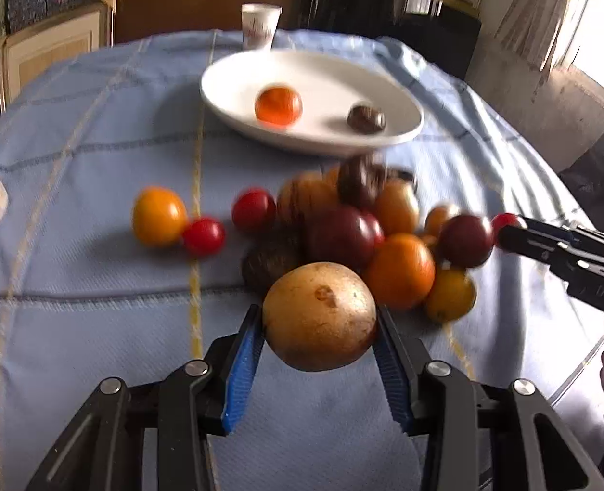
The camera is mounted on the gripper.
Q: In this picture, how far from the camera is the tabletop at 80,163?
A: 22.2 cm
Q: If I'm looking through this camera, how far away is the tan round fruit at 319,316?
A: 9.8 cm
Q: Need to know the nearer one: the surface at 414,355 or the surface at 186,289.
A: the surface at 414,355
